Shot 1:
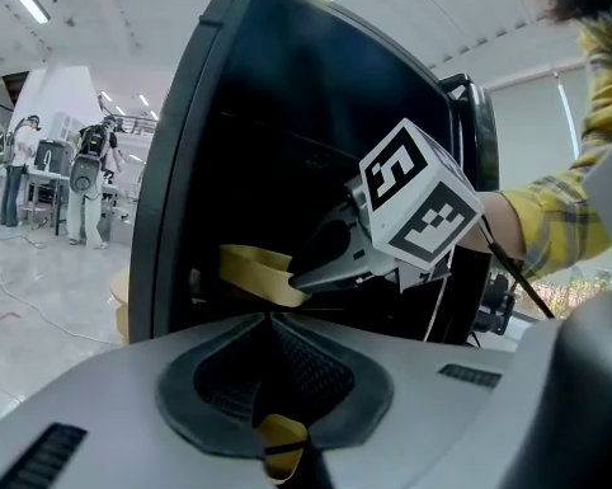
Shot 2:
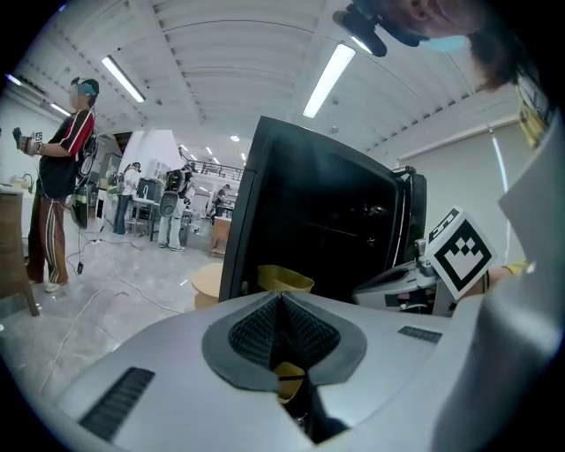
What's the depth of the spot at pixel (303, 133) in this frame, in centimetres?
21.3 cm
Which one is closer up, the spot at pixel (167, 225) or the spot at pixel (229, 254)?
the spot at pixel (229, 254)
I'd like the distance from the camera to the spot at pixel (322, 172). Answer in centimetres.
29.1 cm
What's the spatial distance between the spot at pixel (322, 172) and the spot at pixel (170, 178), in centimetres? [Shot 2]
315.1 cm
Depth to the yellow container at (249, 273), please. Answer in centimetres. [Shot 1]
24.1 cm
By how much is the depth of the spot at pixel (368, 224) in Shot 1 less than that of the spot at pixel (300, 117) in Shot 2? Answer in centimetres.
190.3 cm
